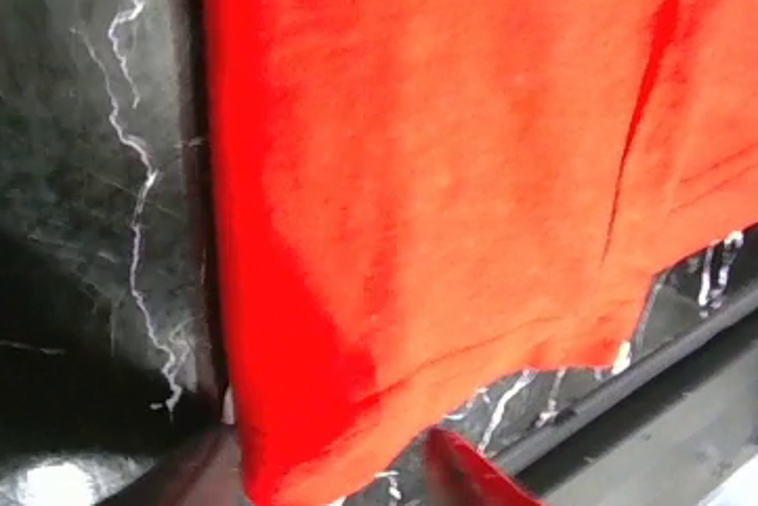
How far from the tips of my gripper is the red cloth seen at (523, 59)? about 3.0 inches
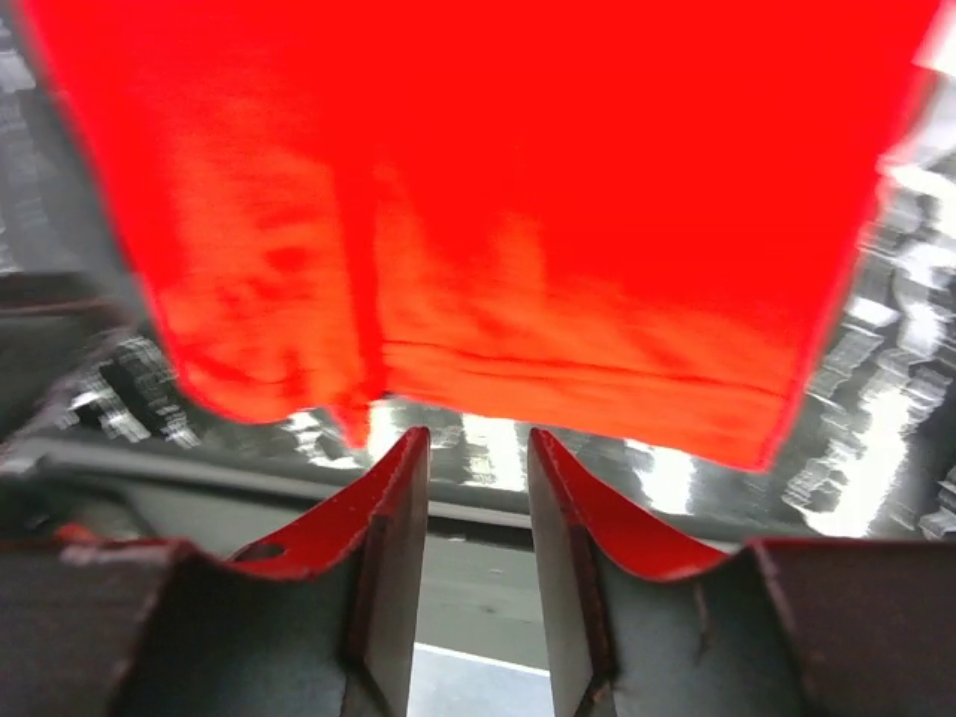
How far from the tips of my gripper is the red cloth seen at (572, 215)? about 2.8 inches
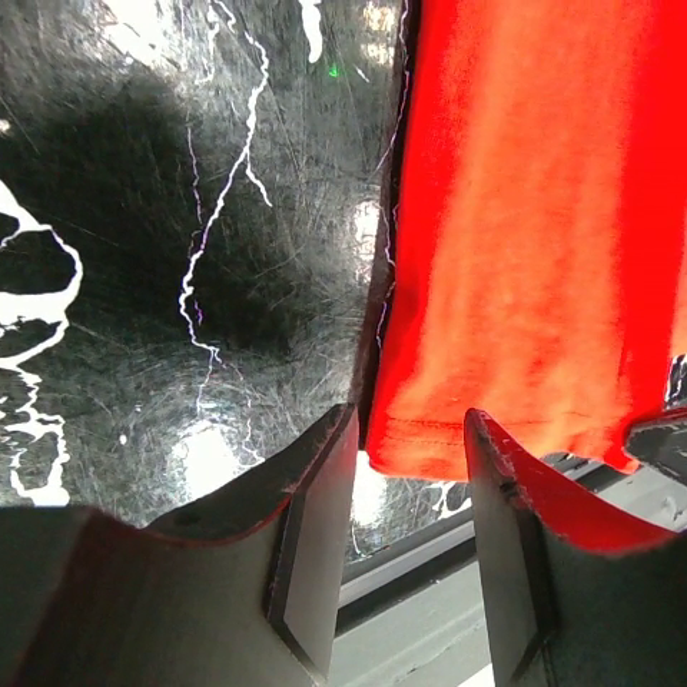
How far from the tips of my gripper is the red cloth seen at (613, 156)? about 4.0 inches
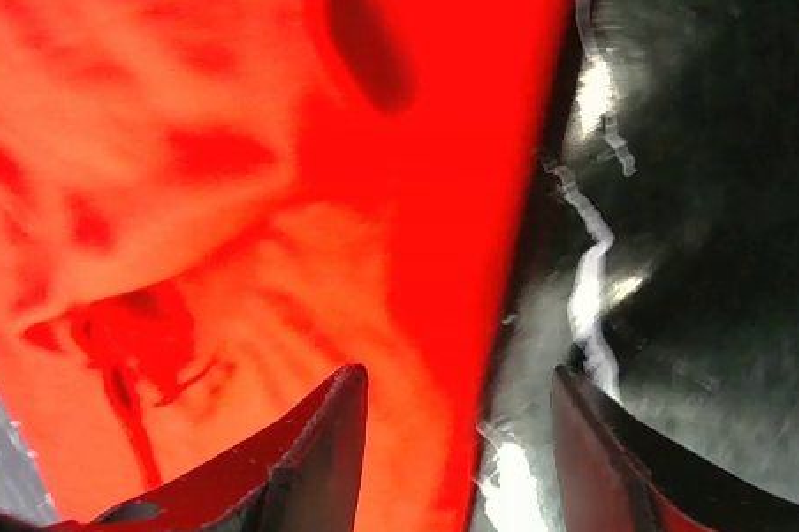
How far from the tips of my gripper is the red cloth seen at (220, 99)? about 3.0 inches
